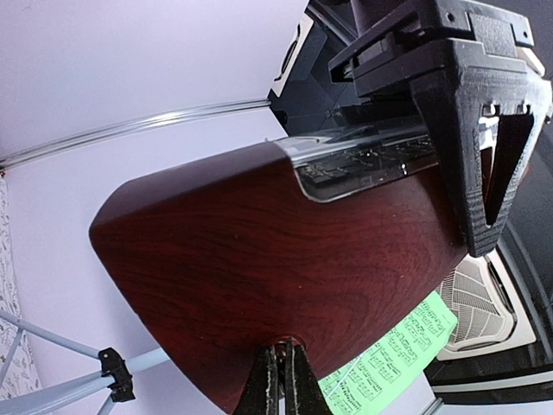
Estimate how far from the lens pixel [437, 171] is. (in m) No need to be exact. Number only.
0.10
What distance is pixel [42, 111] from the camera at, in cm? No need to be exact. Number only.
59
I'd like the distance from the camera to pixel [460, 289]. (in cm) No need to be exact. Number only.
172
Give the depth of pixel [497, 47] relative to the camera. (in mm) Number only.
70
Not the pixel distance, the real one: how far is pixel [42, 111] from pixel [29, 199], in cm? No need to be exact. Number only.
24
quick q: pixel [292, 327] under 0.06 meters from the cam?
no
